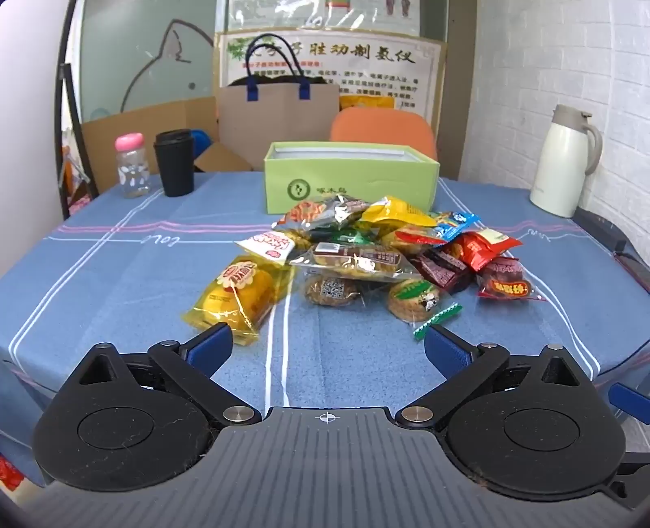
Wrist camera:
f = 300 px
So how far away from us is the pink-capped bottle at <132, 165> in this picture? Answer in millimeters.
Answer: It's 511 mm away.
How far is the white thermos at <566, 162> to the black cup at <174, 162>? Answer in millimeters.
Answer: Approximately 832 mm.
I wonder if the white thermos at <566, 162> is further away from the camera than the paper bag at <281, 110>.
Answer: No.
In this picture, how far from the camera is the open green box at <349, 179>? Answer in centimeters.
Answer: The depth is 46.4 cm.
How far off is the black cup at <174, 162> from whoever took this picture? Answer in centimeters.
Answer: Estimated at 50.8 cm.
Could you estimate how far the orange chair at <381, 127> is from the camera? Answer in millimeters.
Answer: It's about 910 mm away.
